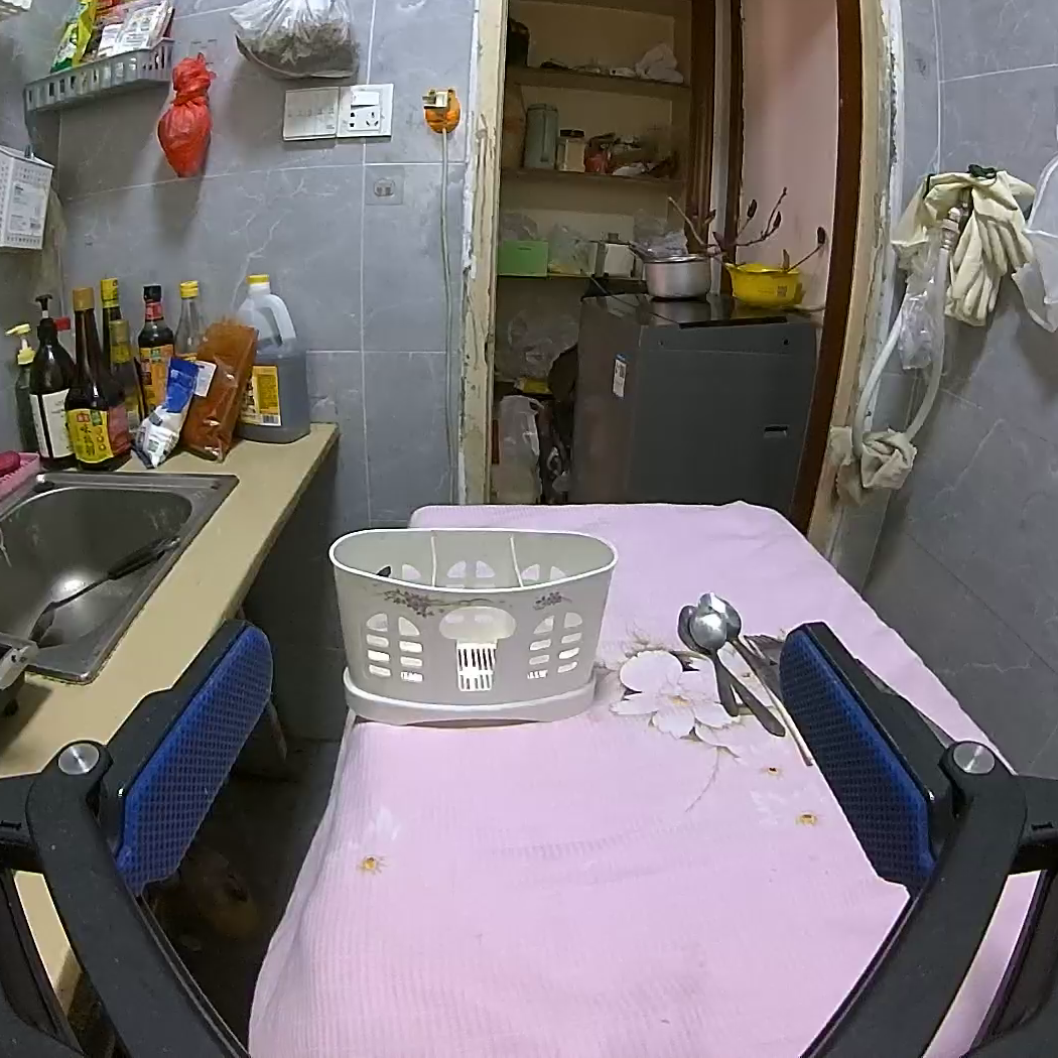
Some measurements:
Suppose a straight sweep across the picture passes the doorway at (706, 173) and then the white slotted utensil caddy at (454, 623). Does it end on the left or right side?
Left.

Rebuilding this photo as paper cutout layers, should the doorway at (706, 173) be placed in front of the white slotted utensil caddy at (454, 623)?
No.

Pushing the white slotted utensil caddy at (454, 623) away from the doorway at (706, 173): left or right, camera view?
Left.

